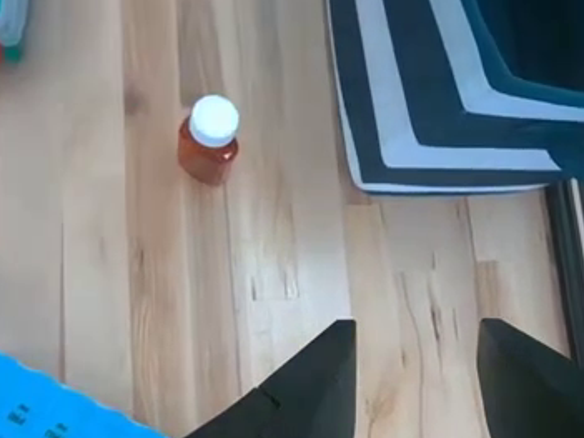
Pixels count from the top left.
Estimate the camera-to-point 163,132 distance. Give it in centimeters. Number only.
46.4
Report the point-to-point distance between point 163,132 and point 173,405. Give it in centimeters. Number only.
21.7
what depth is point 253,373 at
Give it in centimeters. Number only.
43.5
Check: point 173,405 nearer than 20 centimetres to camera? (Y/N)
N
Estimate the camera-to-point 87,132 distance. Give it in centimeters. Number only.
45.0
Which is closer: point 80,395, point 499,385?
point 499,385
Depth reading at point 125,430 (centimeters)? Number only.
37.6
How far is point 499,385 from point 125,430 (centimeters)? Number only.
34.5
